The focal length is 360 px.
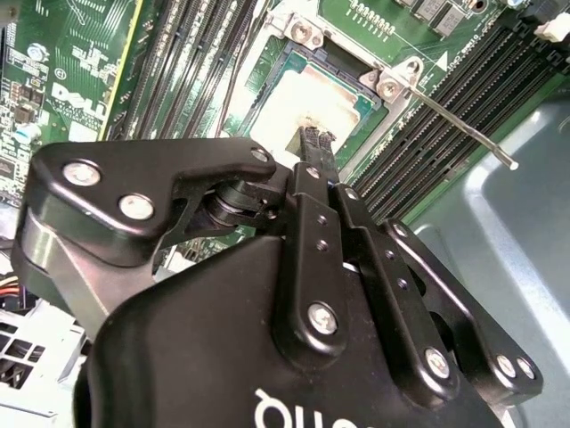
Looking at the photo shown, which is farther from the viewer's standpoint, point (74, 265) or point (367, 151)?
point (367, 151)

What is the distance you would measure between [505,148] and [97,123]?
207 mm

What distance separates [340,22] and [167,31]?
72mm

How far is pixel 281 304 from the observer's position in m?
0.071

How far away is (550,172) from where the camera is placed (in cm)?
15.1

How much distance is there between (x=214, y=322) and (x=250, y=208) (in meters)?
0.059

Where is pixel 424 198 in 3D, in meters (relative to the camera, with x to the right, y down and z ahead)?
(0.079, -0.008, 0.197)

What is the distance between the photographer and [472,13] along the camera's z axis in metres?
0.141

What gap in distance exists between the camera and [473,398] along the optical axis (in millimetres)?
80

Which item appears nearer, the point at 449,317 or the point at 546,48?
the point at 449,317

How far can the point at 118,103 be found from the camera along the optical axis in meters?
0.147

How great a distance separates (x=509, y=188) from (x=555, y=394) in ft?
0.299

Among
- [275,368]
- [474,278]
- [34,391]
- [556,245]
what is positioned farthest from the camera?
[34,391]

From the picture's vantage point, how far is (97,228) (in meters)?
0.068

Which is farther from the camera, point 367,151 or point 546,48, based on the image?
point 367,151

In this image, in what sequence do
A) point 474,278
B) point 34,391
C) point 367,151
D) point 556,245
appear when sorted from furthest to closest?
point 34,391, point 367,151, point 474,278, point 556,245

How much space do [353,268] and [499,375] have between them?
0.044 metres

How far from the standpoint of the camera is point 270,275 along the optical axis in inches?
3.20

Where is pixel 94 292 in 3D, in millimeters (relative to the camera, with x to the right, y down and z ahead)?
(-36, 15, 67)

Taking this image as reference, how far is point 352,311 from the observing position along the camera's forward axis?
8.4 cm

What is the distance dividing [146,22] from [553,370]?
188 millimetres

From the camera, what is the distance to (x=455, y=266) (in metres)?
0.170

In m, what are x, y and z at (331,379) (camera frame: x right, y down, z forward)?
(0.009, 0.031, 0.066)
